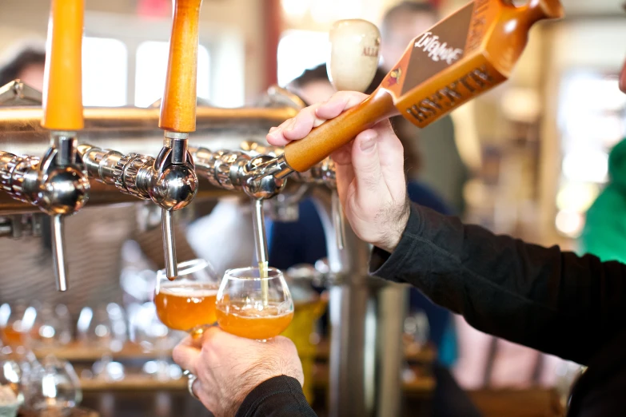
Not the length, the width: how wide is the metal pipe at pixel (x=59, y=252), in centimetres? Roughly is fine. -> 1cm
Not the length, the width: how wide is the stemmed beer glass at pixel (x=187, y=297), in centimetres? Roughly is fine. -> 8cm
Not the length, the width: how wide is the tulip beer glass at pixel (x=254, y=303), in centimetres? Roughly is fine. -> 7cm
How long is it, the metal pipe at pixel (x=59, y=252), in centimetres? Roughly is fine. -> 6cm
